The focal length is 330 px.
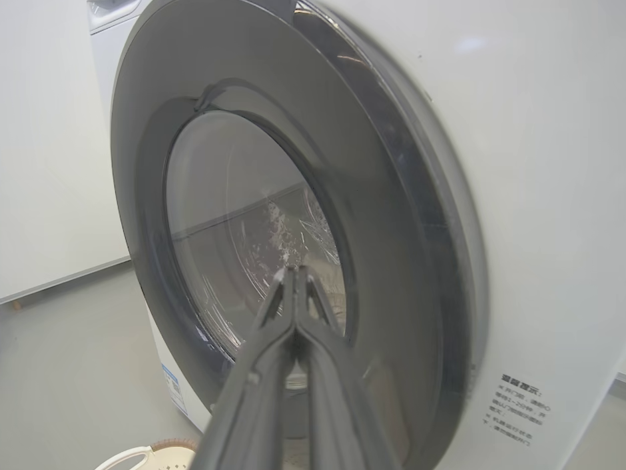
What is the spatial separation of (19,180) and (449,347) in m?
1.26

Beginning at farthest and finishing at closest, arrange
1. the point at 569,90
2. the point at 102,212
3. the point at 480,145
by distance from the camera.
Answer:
the point at 102,212, the point at 480,145, the point at 569,90

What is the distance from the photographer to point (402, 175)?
17.5cm

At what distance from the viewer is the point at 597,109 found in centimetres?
14.6

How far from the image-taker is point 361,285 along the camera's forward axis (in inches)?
8.54

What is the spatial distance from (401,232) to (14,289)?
4.373 feet

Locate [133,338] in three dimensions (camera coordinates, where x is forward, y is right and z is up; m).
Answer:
(0.920, -0.511, -0.295)

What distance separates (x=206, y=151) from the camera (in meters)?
0.35

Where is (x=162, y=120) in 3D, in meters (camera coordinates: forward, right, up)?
(0.346, -0.161, 0.123)

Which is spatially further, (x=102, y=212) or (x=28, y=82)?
(x=102, y=212)

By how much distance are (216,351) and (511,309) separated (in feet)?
1.20

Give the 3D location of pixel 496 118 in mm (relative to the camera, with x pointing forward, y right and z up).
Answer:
(171, 93, 59)

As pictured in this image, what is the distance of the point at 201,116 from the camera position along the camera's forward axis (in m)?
0.32

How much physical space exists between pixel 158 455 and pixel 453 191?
1.827ft

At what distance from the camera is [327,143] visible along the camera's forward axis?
206 millimetres

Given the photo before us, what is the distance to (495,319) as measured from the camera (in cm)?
20.3

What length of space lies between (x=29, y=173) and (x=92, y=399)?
72.2 cm

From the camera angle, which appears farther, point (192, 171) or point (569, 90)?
point (192, 171)

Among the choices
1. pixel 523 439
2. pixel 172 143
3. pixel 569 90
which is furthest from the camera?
pixel 172 143

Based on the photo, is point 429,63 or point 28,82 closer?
point 429,63

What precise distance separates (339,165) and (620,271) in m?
0.15

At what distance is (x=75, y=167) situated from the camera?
1.07m

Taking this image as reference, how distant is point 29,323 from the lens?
95.3 cm
